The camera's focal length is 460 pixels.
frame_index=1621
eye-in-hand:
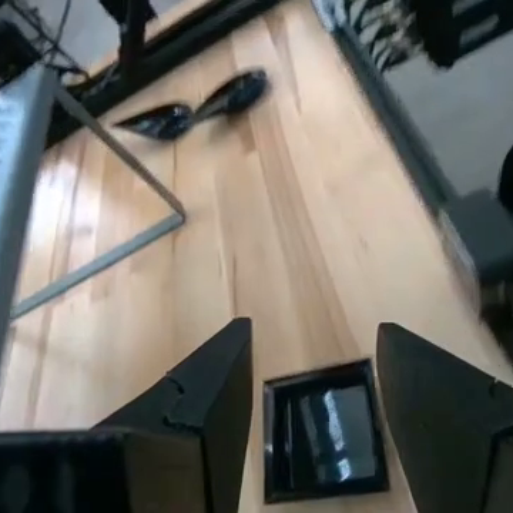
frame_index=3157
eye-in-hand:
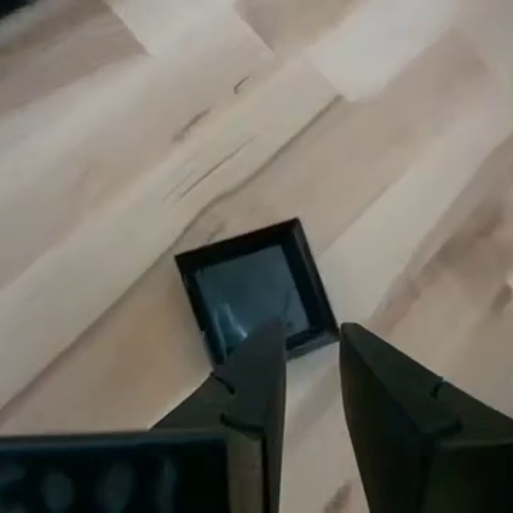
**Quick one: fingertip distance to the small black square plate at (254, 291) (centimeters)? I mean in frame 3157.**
approx. 11.7 cm

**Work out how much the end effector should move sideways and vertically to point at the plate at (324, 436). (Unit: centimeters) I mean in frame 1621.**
1.3 cm right / 10.5 cm down

